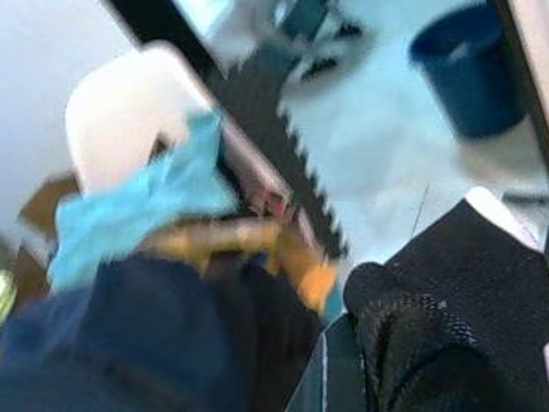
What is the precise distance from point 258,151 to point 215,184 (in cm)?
13.6

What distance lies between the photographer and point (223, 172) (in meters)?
0.899

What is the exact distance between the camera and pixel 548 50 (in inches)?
39.73

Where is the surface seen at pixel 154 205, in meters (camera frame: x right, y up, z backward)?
(-0.156, 0.000, -0.820)

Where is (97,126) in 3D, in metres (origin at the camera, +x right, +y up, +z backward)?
(-0.272, 0.122, -0.986)

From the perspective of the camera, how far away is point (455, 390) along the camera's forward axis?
6.7 centimetres

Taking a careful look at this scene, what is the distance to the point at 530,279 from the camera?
108mm

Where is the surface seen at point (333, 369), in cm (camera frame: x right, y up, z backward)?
(0.8, -2.1, -7.7)

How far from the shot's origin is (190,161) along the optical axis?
85.5cm

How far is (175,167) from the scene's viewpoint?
851 mm

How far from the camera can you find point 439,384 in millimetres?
68

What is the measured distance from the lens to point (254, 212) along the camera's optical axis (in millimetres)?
910

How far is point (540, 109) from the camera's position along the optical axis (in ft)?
3.577
